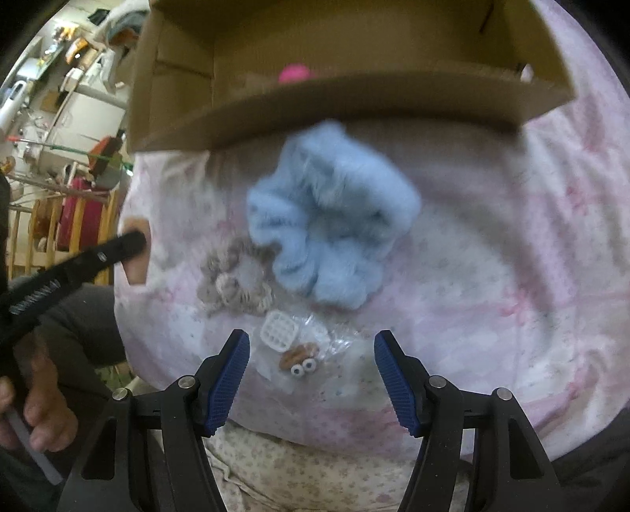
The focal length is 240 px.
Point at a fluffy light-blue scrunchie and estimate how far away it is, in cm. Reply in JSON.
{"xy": [330, 220], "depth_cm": 11.6}
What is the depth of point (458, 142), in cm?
11.0
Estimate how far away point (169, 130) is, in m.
0.110
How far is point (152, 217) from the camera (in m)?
0.222
